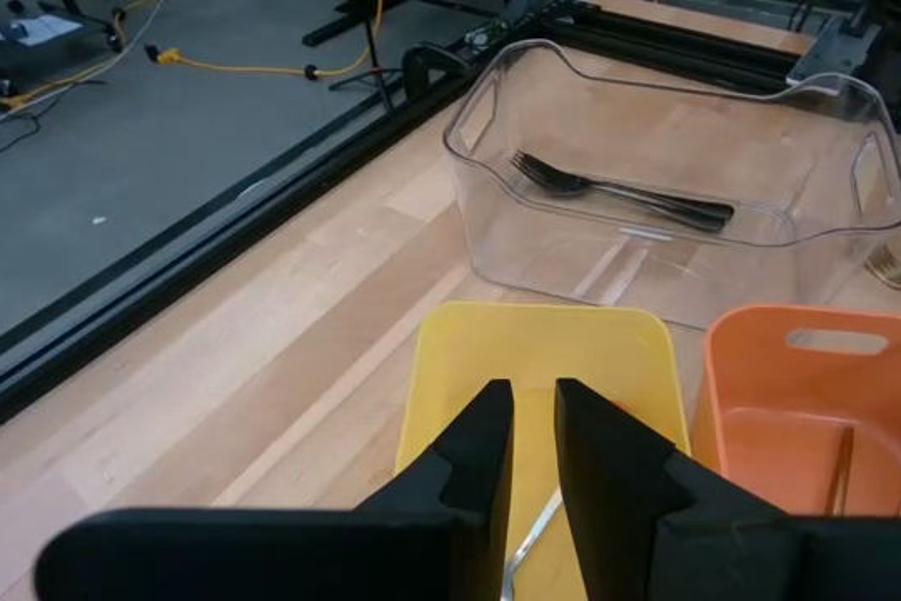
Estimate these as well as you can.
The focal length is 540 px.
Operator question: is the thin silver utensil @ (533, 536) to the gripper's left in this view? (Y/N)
N

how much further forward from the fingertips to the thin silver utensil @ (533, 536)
12.1 centimetres

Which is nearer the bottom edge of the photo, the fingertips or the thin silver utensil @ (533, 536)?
The thin silver utensil @ (533, 536)

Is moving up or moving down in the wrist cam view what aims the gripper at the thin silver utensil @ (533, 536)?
Down

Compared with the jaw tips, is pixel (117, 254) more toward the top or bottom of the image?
Top

